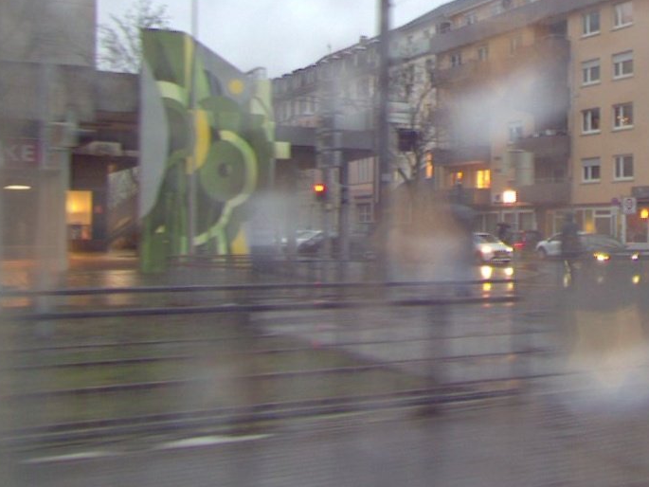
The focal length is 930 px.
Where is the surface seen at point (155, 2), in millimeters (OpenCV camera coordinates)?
(-7407, -10390, 42754)

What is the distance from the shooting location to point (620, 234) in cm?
5045

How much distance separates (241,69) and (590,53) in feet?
84.6

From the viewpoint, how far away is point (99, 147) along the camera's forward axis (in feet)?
159

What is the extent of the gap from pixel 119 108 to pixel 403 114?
21.2 metres

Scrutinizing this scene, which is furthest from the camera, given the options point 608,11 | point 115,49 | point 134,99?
point 608,11

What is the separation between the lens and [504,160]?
20670mm

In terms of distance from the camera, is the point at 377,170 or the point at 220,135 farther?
the point at 220,135

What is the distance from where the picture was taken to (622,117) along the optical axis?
46930mm

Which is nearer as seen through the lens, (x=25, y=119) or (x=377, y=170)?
(x=377, y=170)

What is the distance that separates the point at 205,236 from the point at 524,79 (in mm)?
30616

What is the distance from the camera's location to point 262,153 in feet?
116

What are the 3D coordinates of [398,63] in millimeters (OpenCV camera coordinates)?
(1243, -2883, 15365)

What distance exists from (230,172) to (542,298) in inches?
822

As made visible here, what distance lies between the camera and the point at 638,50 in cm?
4842

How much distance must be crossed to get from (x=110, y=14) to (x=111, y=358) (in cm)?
3490

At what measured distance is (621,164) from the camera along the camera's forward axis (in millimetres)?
47363

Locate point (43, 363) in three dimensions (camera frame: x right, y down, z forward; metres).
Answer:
(-2.72, 1.12, 9.77)

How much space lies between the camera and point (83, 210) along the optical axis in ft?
162

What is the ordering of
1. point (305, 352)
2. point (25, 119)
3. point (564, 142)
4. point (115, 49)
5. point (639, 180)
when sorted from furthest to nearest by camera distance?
point (564, 142) → point (639, 180) → point (115, 49) → point (25, 119) → point (305, 352)

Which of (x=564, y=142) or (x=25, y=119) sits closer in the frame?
(x=25, y=119)

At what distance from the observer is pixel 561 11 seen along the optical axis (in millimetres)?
55834

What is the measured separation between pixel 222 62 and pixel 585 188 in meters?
26.5
